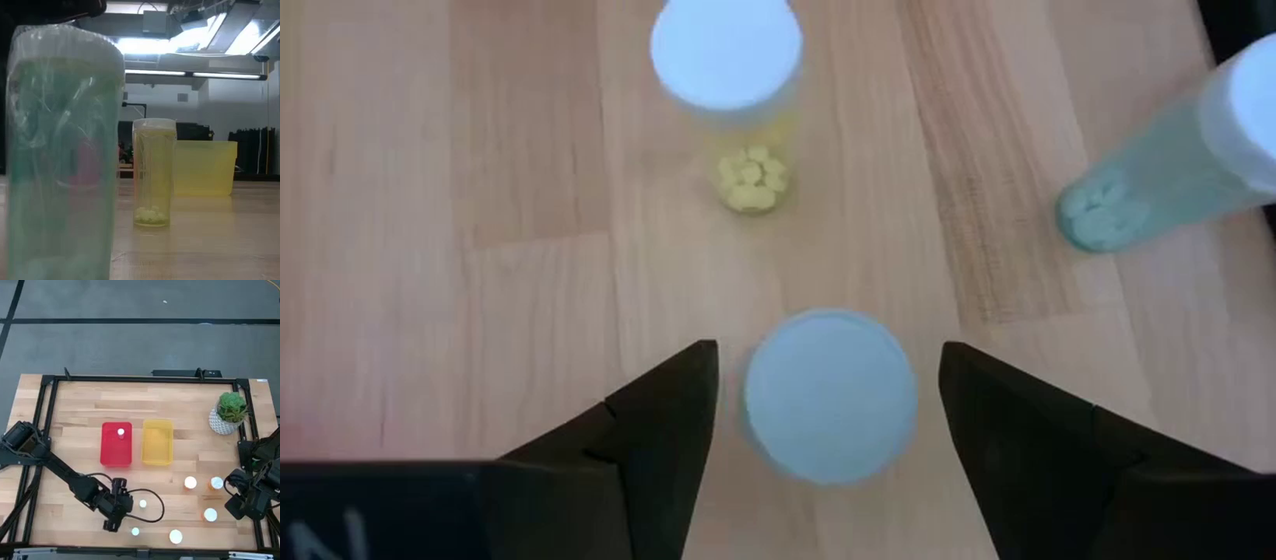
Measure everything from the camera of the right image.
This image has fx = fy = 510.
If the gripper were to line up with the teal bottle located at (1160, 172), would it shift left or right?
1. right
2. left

1.

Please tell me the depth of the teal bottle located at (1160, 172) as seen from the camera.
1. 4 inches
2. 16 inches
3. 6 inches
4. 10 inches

1.

